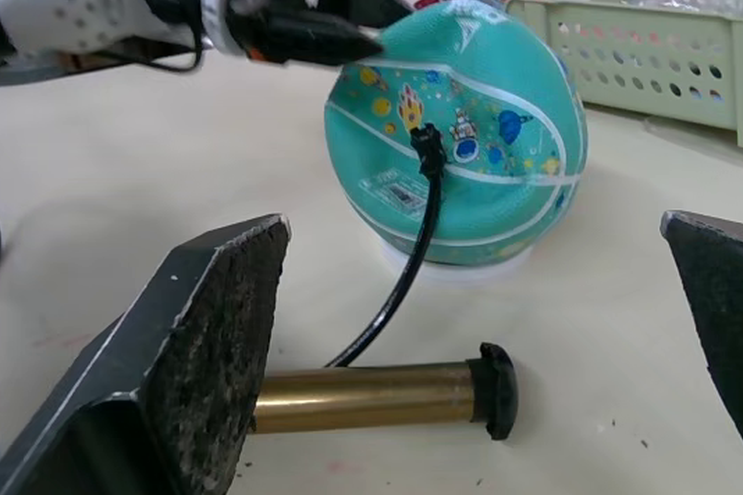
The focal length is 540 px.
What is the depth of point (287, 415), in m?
0.25
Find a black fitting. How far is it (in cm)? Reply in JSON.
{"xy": [494, 377], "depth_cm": 25.7}
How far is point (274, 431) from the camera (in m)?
0.25
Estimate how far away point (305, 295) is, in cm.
35.4
